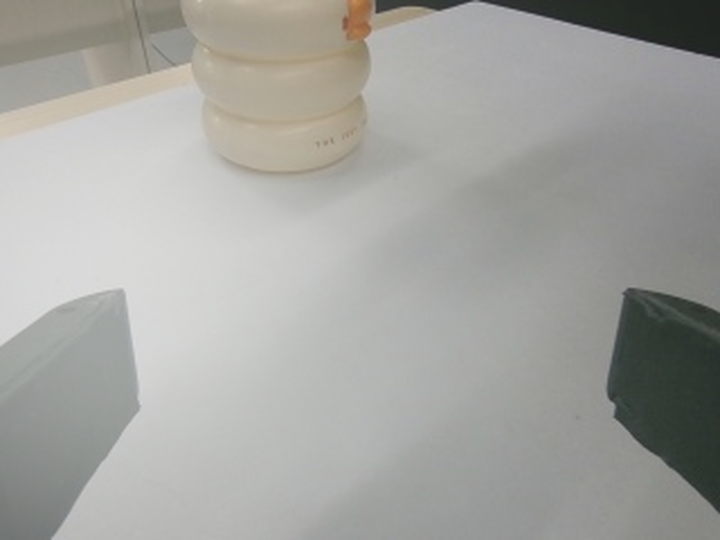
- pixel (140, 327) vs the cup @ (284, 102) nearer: Pixel (140, 327).
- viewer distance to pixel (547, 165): 31.9 cm.
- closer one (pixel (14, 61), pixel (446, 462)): Pixel (446, 462).
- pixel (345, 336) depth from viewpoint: 20.3 cm.
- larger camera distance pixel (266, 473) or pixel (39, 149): Pixel (39, 149).
